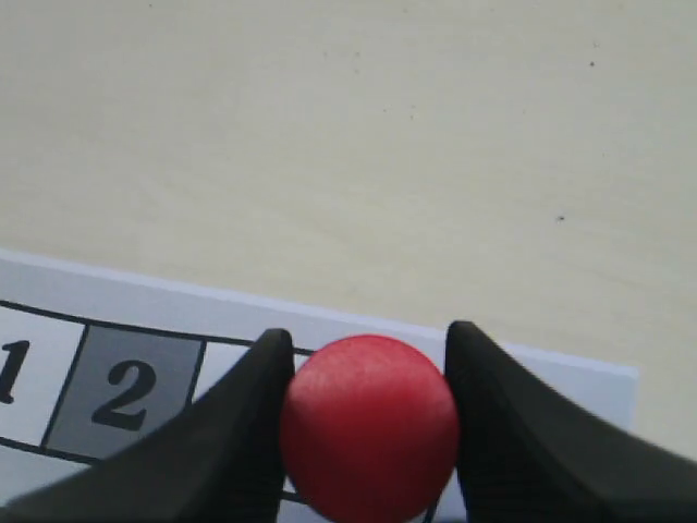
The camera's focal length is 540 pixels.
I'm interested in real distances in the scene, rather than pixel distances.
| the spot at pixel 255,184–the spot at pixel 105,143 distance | 70 mm |
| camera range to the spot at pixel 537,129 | 220 mm |
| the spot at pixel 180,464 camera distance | 66 mm |
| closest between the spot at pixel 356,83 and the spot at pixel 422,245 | The spot at pixel 422,245 |
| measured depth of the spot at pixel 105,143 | 232 mm |
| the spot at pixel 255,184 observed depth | 219 mm |
